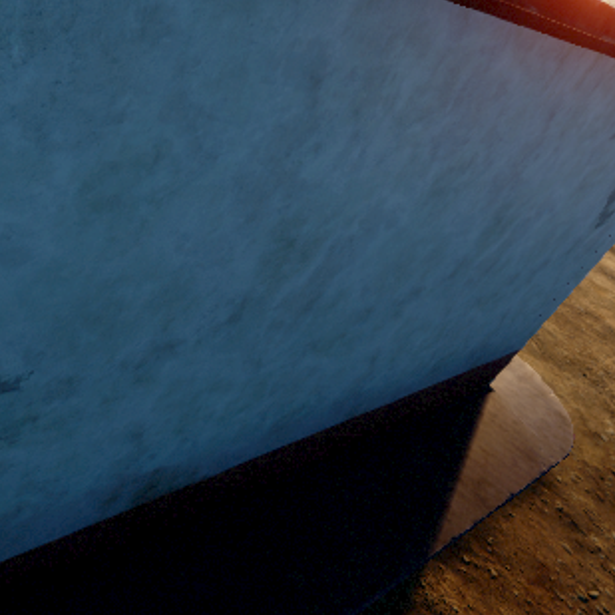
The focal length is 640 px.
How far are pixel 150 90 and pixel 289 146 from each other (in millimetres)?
889

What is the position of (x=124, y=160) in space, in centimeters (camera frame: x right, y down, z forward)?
(-70, -57, 232)

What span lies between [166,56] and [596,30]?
2914 mm

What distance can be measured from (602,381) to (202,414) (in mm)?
9344

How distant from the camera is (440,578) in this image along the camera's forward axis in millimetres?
6966

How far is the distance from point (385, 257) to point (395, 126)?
50.3 inches

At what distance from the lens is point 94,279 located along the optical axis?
8.92 ft

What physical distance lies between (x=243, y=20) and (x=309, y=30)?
35 cm

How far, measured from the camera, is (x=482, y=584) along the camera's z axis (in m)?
7.20

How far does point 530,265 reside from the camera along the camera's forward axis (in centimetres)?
689

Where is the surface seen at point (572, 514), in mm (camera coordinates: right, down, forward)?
(3210, 2476, 8762)

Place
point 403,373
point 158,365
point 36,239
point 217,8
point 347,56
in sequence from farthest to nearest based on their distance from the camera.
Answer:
point 403,373 > point 158,365 > point 347,56 > point 36,239 > point 217,8

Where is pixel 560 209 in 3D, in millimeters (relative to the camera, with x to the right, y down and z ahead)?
(2321, -950, 6184)

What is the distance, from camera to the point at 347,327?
16.3 feet

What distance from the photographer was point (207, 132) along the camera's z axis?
250 cm

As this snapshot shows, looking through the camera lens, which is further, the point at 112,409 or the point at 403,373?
the point at 403,373

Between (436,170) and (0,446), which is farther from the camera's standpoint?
(436,170)

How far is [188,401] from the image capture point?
4.16 metres

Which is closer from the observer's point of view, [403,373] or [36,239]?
[36,239]

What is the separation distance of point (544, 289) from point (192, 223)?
20.0ft

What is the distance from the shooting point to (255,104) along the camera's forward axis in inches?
101

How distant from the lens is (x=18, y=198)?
7.01 ft

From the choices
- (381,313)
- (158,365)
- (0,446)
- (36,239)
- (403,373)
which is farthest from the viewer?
(403,373)
